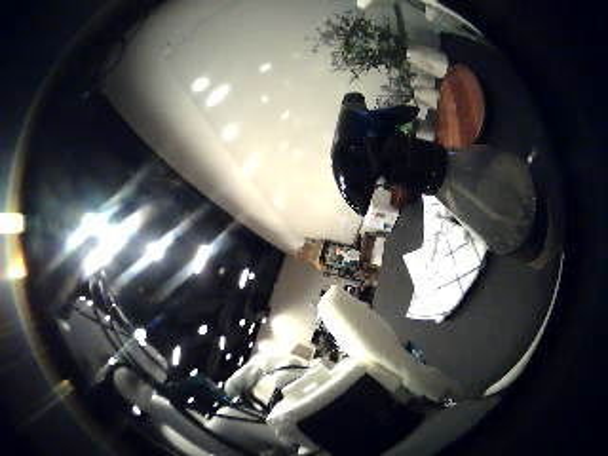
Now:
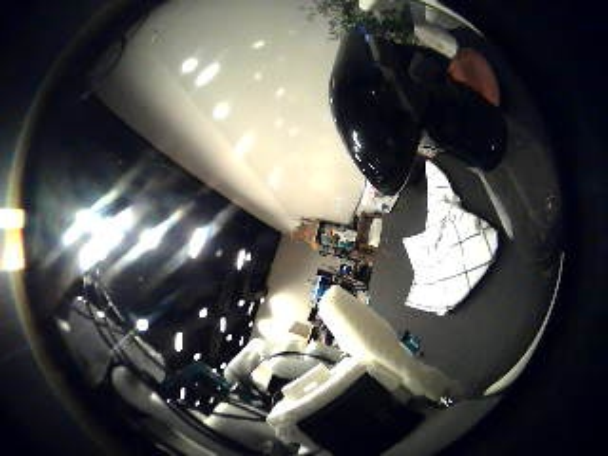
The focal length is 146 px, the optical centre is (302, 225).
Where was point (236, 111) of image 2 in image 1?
[244, 131]
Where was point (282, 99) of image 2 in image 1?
[287, 123]
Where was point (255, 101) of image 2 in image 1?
[264, 126]
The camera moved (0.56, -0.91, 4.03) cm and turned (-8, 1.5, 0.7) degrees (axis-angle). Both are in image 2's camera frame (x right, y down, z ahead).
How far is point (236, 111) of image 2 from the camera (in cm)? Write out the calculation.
Match in image 1: (244, 131)
Lens distortion: too large to triangulate
Estimated depth: about 90.0 cm
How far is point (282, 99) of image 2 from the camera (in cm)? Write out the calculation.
Match in image 1: (287, 123)
Lens distortion: too large to triangulate
Estimated depth: about 76.3 cm
